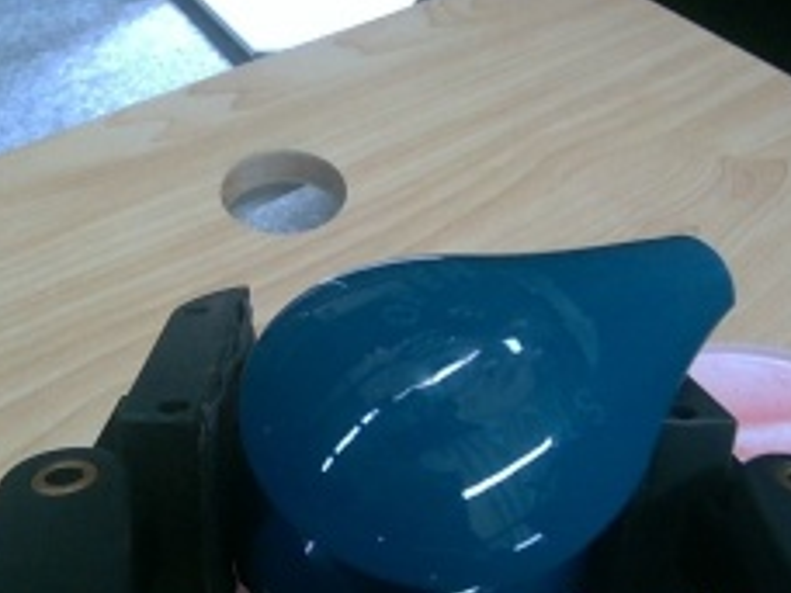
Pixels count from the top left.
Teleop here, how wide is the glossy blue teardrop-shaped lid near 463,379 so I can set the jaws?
~4.4 cm.
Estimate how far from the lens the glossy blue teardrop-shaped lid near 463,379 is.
~7.4 cm.
